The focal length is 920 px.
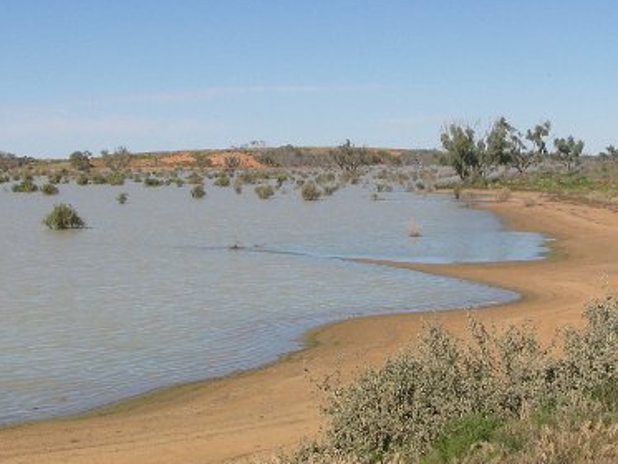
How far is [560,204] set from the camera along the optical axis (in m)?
49.5

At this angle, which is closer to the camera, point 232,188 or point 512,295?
point 512,295

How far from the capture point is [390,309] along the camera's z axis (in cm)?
1911

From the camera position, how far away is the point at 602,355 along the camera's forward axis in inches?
313

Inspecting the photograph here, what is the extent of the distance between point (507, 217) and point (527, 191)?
1966cm

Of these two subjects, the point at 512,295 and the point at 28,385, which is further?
the point at 512,295

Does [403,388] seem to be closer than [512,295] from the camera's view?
Yes

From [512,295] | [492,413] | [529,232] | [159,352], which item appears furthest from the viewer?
[529,232]

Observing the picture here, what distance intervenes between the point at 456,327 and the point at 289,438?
6880 mm

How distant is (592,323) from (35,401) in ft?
24.0

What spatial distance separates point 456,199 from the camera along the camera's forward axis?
5977 centimetres

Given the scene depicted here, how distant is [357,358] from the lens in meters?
14.3

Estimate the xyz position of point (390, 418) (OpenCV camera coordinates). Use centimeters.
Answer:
(65, 148, 737)

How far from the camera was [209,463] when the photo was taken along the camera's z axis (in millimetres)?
9078

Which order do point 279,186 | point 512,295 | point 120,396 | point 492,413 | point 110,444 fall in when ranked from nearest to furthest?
point 492,413, point 110,444, point 120,396, point 512,295, point 279,186

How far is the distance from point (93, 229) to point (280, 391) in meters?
26.9

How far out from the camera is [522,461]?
641 centimetres

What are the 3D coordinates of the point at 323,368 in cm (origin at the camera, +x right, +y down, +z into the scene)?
(23, 201, 1372)

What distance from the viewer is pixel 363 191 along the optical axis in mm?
68998

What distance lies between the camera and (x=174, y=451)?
9.61m

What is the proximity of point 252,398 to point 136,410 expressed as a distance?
4.77 feet

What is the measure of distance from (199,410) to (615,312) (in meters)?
5.25
